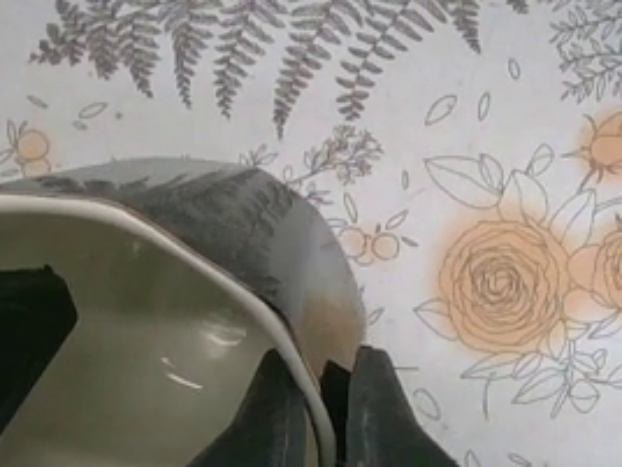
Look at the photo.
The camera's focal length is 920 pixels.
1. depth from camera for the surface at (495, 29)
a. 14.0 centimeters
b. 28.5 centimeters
b
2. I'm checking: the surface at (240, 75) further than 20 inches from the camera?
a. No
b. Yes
a
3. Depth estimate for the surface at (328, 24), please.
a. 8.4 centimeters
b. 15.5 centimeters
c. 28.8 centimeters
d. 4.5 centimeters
c
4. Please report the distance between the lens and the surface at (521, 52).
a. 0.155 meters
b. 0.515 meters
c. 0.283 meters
c
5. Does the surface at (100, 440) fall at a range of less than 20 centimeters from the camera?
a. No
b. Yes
b
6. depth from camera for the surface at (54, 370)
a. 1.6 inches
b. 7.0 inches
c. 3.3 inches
b
